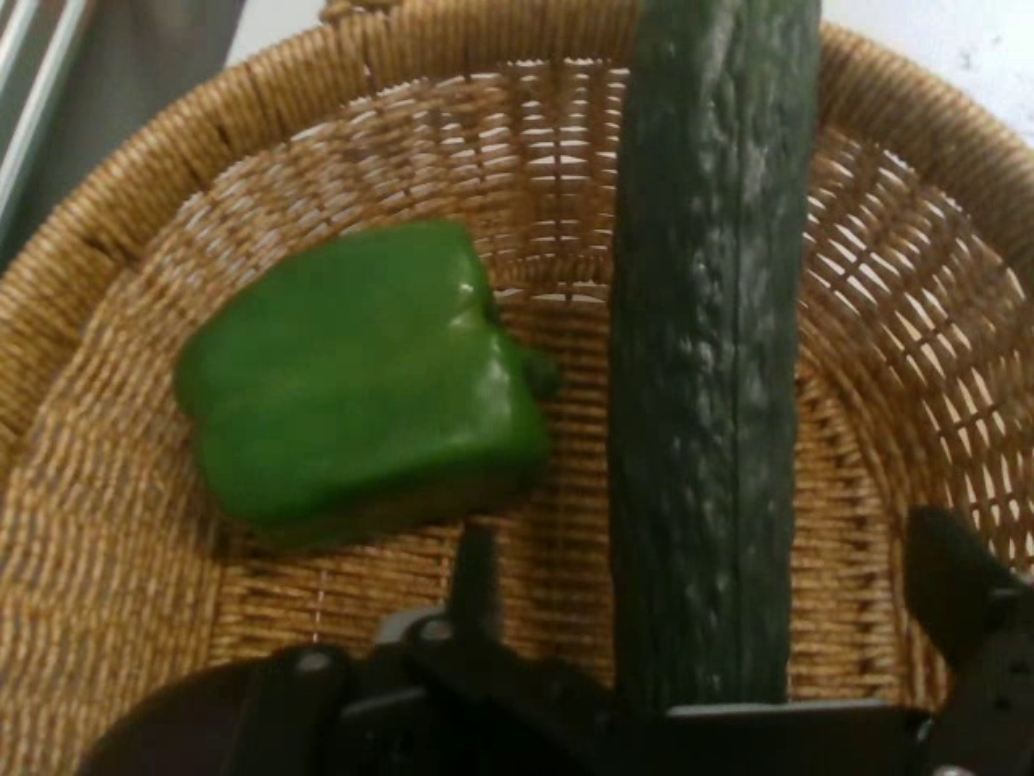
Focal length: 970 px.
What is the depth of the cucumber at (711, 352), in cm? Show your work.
Real size: about 3.6 cm
Edge pixels: (612, 348), (797, 357)
Apparent size = sqrt((797 - 612)^2 + (357 - 348)^2) = 185 px
Distance from the camera = focal length * real size / apparent size = 970 * 3.6 / 185 = 18.9 cm
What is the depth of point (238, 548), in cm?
26.7
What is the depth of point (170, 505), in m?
0.26
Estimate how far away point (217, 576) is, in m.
0.26
